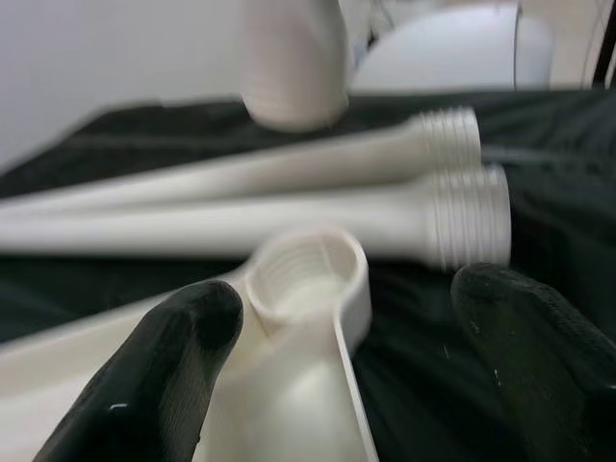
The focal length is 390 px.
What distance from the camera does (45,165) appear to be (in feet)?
1.366

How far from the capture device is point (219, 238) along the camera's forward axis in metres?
0.224

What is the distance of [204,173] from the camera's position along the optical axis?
269 millimetres

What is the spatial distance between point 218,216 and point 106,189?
0.410 feet

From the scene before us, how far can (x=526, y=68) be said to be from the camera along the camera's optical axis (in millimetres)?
874

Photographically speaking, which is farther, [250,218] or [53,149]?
[53,149]

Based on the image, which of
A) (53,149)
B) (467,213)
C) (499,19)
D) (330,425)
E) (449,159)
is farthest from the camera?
(499,19)

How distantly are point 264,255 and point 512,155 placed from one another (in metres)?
0.190

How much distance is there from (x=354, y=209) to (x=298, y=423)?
102 mm

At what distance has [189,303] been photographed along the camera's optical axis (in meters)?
0.079

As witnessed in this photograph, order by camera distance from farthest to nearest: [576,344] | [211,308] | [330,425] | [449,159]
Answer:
[449,159] → [330,425] → [211,308] → [576,344]

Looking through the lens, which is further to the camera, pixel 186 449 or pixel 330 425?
pixel 330 425

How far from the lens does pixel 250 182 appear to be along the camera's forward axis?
0.864 ft

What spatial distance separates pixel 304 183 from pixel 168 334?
0.196 metres

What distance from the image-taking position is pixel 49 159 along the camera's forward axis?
427mm

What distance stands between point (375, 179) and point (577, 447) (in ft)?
0.649

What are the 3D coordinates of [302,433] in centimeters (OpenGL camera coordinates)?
(-0.3, -6.9, -13.3)

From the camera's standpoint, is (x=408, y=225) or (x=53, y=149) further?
(x=53, y=149)

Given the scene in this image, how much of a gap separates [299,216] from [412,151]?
0.278ft

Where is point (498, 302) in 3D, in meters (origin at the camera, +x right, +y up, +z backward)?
(0.039, -0.015, -0.083)

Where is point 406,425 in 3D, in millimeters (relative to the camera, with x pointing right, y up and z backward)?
(36, -75, -151)

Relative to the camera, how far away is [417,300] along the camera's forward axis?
0.199 meters

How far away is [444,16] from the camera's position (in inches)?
37.58
